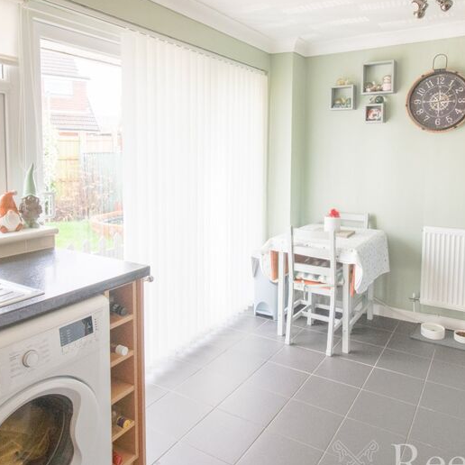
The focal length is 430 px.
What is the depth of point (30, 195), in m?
2.029
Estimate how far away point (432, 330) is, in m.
3.348
